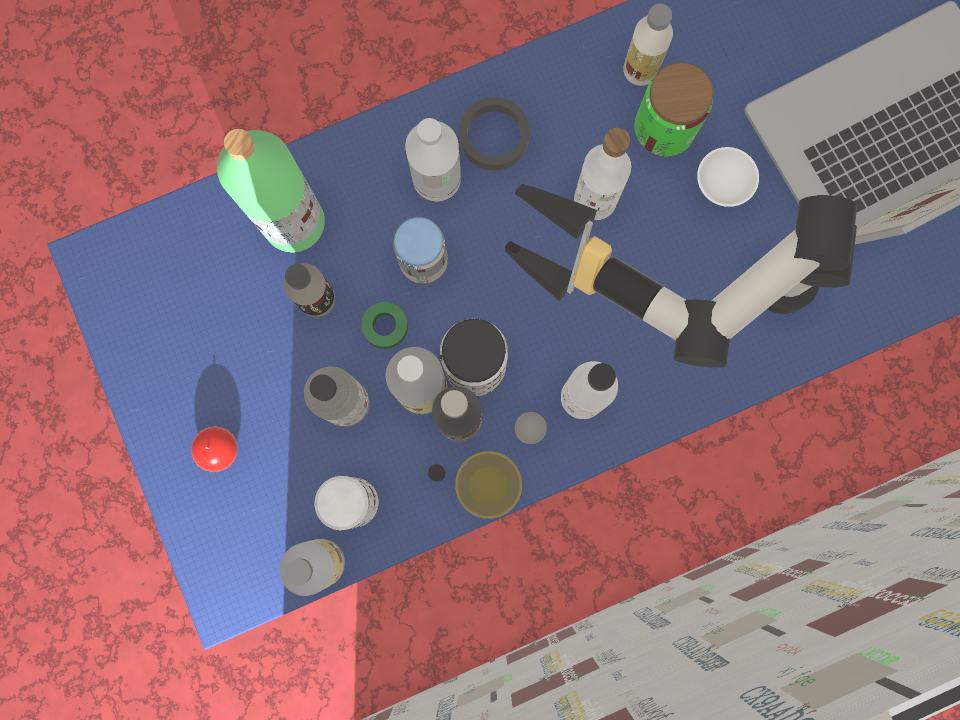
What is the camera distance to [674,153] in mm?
1375

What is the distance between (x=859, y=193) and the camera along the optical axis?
1.367 metres

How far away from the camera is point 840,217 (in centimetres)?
108.6

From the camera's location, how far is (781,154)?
137.6 centimetres

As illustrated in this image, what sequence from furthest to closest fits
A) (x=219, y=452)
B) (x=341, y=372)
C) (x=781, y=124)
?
1. (x=781, y=124)
2. (x=219, y=452)
3. (x=341, y=372)

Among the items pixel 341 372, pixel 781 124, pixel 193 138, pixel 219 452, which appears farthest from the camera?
pixel 193 138

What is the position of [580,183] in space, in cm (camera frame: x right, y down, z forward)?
(13.1, -23.1, 129.2)

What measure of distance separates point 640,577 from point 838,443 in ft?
1.663

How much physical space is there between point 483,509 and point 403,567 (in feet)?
2.740

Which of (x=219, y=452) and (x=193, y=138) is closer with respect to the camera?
(x=219, y=452)

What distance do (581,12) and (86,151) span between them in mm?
1147

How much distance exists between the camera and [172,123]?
219.5cm

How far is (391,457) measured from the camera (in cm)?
133.3

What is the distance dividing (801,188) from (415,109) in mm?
551

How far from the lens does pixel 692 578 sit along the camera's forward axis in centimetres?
194.6

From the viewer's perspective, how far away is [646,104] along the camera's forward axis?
50.79 inches

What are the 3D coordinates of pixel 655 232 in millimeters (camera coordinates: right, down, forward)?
(244, -177, 1374)

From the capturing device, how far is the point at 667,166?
1.387m

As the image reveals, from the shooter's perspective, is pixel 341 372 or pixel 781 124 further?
pixel 781 124

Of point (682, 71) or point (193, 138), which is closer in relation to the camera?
point (682, 71)

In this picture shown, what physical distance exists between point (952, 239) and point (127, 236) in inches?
45.16

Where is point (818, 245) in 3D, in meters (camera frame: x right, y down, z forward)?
(0.372, -0.126, 1.084)

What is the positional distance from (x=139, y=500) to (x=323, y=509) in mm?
1029
